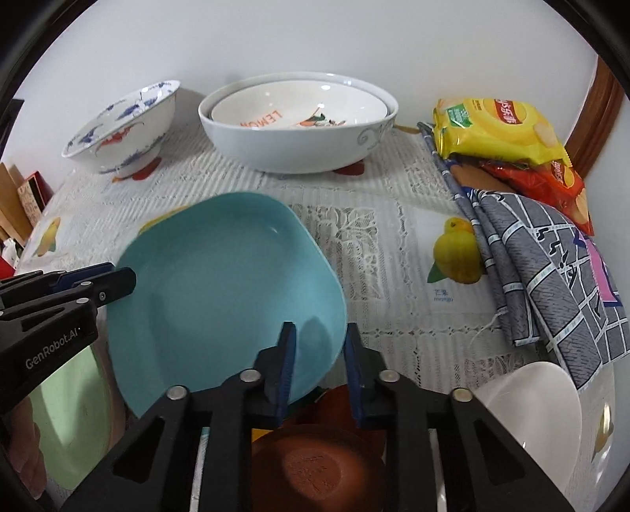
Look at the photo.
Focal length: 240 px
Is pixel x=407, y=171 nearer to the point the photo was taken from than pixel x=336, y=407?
No
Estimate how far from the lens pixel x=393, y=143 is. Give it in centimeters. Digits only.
26.5
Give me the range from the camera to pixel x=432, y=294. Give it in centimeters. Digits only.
15.9
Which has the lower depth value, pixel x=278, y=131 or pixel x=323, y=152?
pixel x=278, y=131
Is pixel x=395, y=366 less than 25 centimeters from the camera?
Yes
